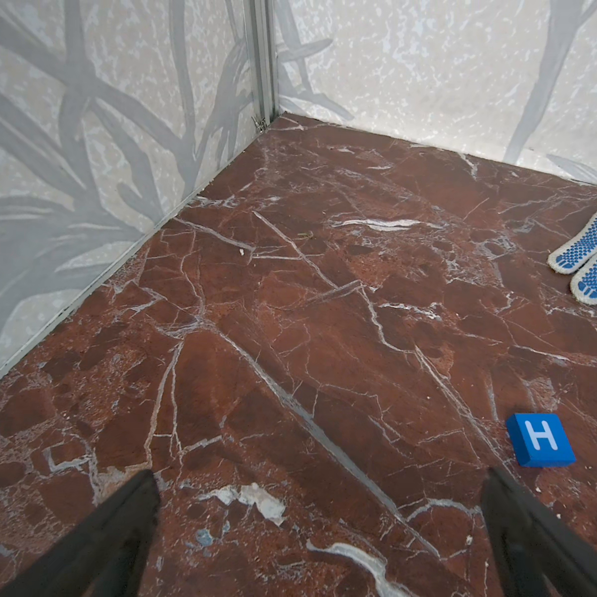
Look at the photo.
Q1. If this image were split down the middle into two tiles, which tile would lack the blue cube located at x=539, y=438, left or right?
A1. Left

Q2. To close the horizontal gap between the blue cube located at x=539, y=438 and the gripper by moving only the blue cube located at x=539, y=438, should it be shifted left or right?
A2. Left

